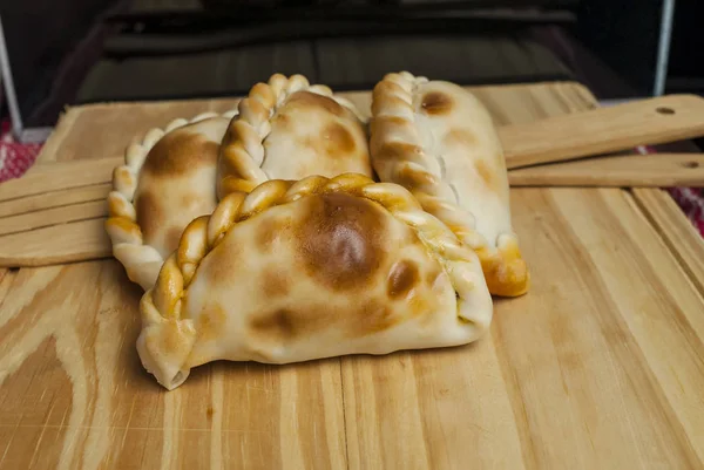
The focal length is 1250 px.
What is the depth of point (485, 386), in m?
0.470
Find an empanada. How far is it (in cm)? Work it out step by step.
Location: (310, 279)
Opposite edges: (141, 304), (475, 258)
Span in the image = sqrt((475 - 141)^2 + (304 - 258)^2) = 337 px
Real span: about 12.5 cm
Distance from the camera = focal length * real span / span in the image = 1250 * 12.5 / 337 = 46.4 cm
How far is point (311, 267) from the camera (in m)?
0.457
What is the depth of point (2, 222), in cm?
57.3
